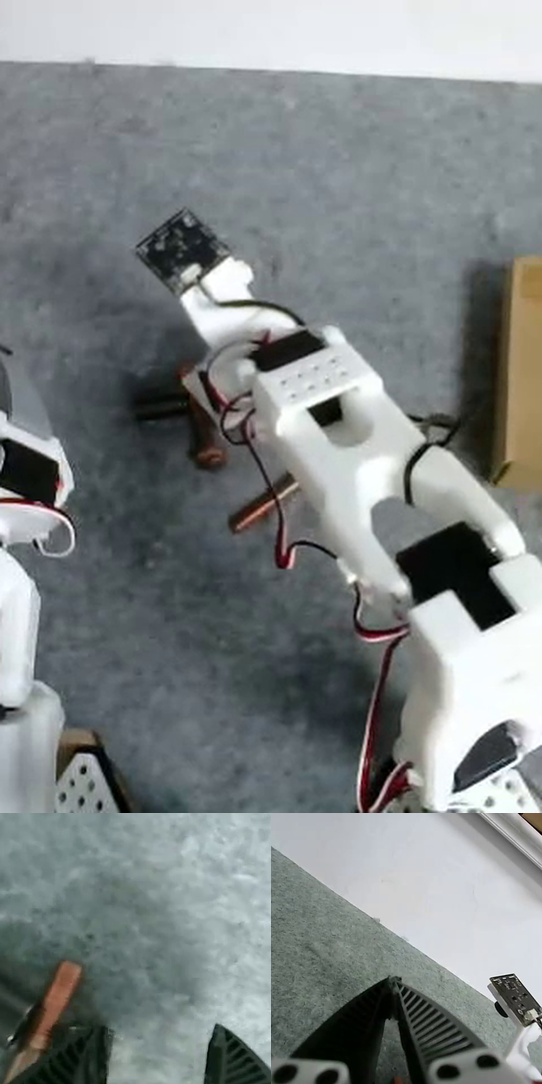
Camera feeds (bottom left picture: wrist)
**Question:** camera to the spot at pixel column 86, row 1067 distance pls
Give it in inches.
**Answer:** Its depth is about 4.3in.

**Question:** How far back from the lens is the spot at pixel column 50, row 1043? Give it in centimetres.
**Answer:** The camera is 12.8cm from the spot at pixel column 50, row 1043.

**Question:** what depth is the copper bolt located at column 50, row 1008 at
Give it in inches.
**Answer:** Around 5.0in.

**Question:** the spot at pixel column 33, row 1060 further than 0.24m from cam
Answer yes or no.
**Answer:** No.

